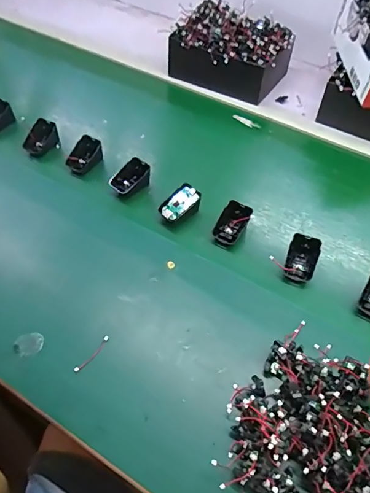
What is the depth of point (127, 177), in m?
0.655
